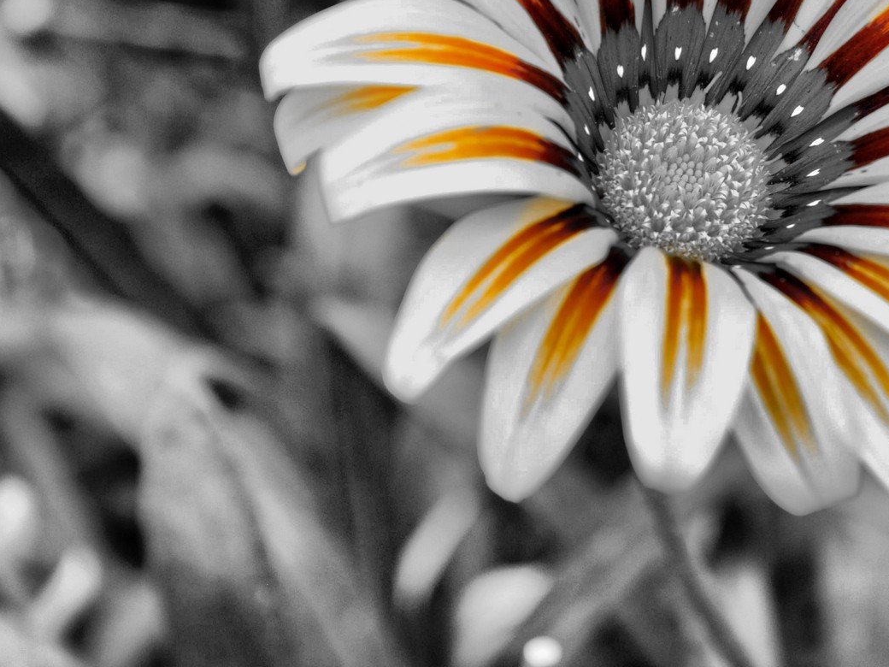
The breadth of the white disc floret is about 1.7 cm.
